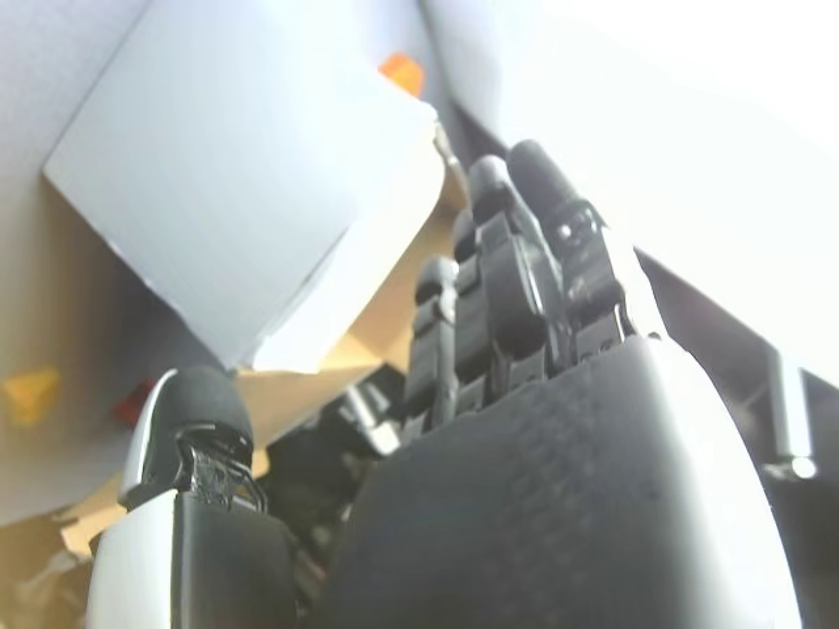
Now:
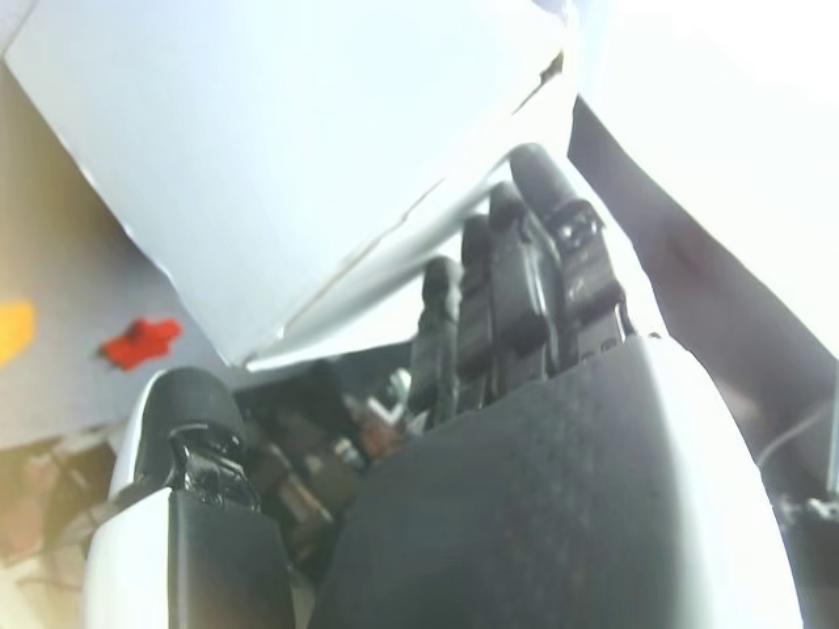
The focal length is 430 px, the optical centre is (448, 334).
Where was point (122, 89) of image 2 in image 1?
[138, 183]
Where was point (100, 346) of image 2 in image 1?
[112, 409]
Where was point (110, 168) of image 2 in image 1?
[132, 238]
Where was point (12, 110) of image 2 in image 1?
[48, 209]
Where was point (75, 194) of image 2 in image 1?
[93, 272]
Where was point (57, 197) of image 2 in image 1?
[79, 275]
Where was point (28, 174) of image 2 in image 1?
[57, 258]
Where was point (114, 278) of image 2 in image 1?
[124, 344]
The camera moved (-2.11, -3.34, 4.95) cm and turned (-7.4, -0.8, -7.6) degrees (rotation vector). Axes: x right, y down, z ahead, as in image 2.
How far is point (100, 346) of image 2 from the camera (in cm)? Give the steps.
In image 1: (112, 409)
Lens distortion: small
Corrected for the turn = (112, 409) rotated by (7.4, 0.8, 7.6) degrees = (121, 309)
Disparity in y = 309 - 346 = -37 px
Pixels from centre = 309 - 334 = -25 px
Depth = (focal length * move down - pixels from centre * move ahead) / disparity = (430 * (-3.34) - (-25) * 4.95) / (-37) = (-1436.2 - (-123.75)) / (-37) = -1312.45 / (-37) = 35.5 cm
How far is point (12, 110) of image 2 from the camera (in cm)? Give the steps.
In image 1: (48, 209)
Lens distortion: too large to triangulate
Estimated depth ≈ 18.1 cm
